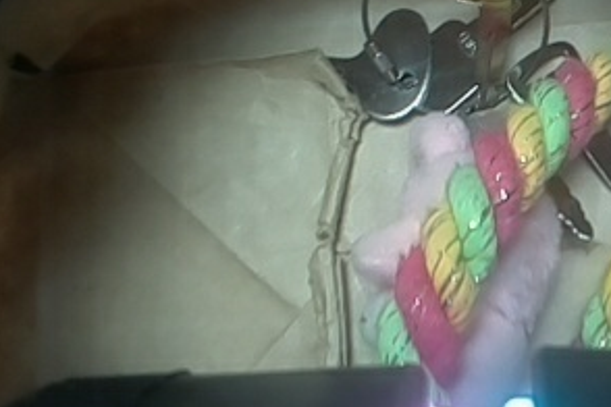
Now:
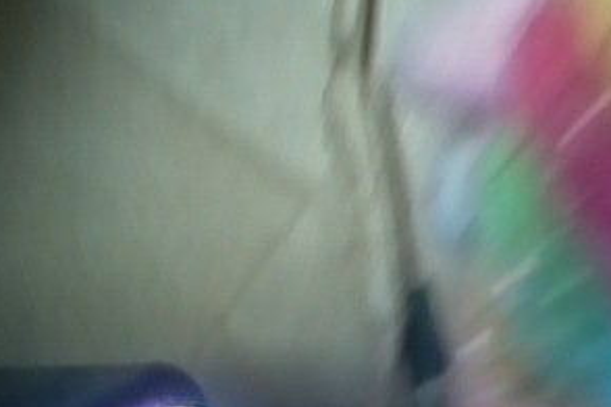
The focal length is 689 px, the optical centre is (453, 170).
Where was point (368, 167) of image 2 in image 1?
[332, 299]
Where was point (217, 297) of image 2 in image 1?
[237, 368]
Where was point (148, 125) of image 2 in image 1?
[206, 265]
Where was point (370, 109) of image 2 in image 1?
[336, 267]
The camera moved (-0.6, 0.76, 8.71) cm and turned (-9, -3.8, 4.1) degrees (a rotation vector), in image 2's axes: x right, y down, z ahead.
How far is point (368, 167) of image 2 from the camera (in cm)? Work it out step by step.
Match in image 1: (332, 299)
Lens distortion: small
Without the rotation = (332, 299) rotated by (9, 3.8, -4.1) degrees = (386, 195)
Shift in y = 195 - 167 = 28 px
Pixels from centre = 195 - 170 = 25 px
Depth = (focal length * move down - pixels from centre * move ahead) / shift = (689 * 0.76 - 25 * 8.71) / 28 = (523.64 - 217.75) / 28 = 305.89 / 28 = 10.9 cm
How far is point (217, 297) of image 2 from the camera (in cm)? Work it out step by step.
Match in image 1: (237, 368)
Lens distortion: small
Without the rotation = (237, 368) rotated by (9, 3.8, -4.1) degrees = (303, 265)
Shift in x = 303 - 217 = 86 px
Pixels from centre = 303 - 453 = -150 px
Depth = (focal length * move right - pixels from centre * move ahead) / shift = (689 * (-0.6) - (-150) * 8.71) / 86 = (-413.4 - (-1306.5)) / 86 = 893.1 / 86 = 10.4 cm
